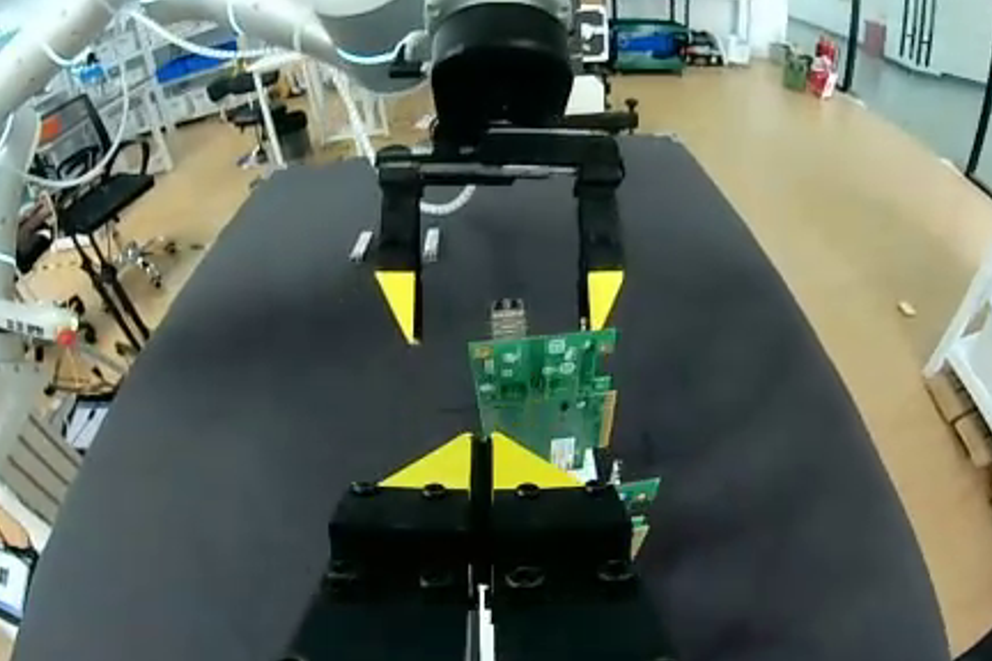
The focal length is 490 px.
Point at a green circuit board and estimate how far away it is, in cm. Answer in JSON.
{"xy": [543, 389], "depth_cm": 22.2}
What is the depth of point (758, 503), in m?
0.258
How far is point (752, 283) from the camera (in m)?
0.430
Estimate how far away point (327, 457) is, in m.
0.324
